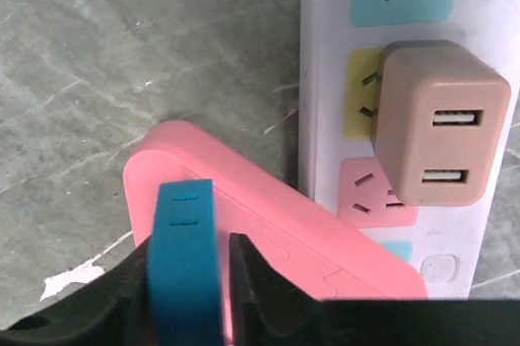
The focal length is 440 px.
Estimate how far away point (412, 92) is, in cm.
12.5
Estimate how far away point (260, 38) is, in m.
0.179
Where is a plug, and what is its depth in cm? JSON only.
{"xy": [444, 91], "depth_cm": 12.0}
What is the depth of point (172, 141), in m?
0.155
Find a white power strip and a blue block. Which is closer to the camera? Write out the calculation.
White power strip: at (489, 22), depth ≈ 15.0 cm
Blue block: at (183, 281), depth ≈ 10.7 cm
Compare the depths: 10.7 < 15.0
Closer to the camera: blue block
